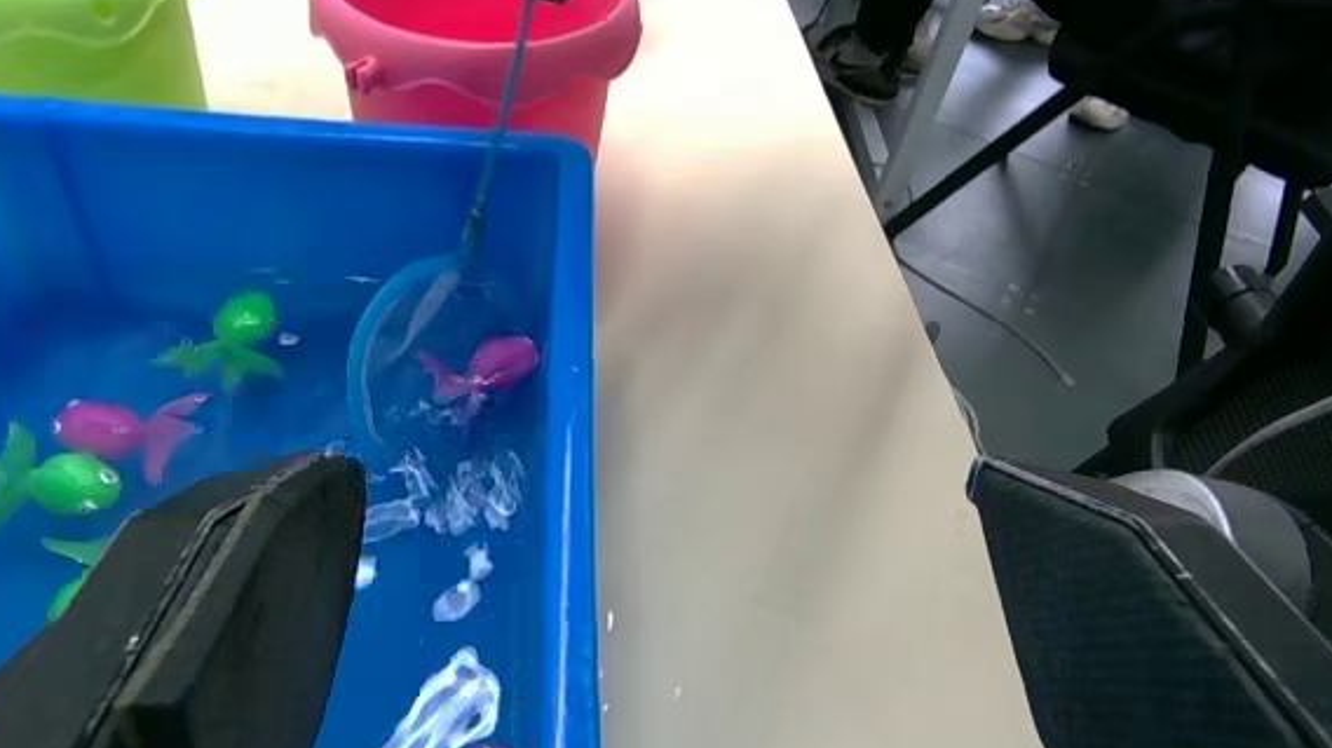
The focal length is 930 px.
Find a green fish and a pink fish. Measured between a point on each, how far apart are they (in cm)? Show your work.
Green fish: pixel (247, 322), depth ≈ 26.9 cm
Pink fish: pixel (106, 432), depth ≈ 24.1 cm
Difference in the image plane ≈ 4.1 cm
Depth difference = 26.9 − 24.1 = 2.8 cm
Straight-line distance = √(difference in the image plane² + depth difference²) = √(4.1² + 2.8²) = 5.0 cm
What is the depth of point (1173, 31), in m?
1.108
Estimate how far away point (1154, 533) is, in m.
0.073
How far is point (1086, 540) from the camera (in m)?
0.079
